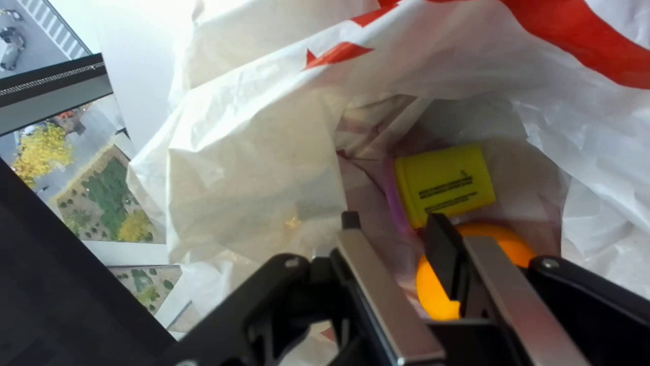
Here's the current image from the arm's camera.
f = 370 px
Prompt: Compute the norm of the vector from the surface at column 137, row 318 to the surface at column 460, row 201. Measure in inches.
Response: 34.3 inches

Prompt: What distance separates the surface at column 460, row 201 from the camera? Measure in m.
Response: 0.189 meters

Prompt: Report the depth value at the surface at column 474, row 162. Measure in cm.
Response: 18.9 centimeters

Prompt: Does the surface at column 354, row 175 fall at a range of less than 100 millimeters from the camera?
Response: nope

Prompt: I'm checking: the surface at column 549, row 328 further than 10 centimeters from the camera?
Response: nope

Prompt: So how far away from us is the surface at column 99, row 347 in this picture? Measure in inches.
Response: 31.5 inches

